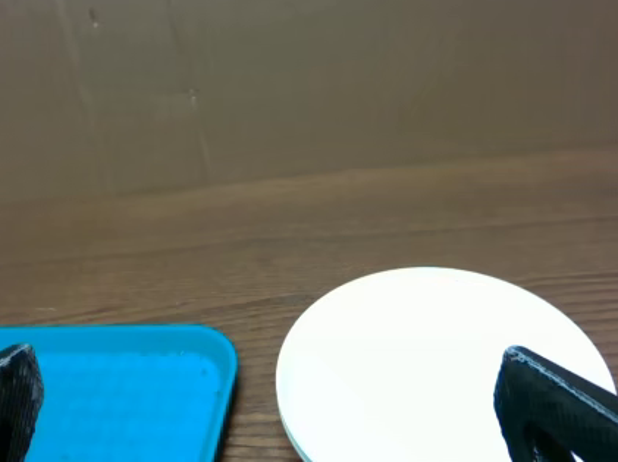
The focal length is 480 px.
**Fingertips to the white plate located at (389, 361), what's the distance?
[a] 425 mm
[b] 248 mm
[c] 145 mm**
b

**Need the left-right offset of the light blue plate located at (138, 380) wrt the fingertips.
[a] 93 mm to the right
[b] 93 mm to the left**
b

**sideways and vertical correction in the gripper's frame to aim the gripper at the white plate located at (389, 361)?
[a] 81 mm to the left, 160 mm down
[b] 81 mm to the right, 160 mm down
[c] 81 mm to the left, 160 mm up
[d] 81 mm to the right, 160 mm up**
b

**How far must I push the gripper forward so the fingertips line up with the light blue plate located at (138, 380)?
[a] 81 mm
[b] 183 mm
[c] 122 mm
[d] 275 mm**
b

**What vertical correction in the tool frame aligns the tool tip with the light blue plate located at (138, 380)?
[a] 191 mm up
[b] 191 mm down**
b

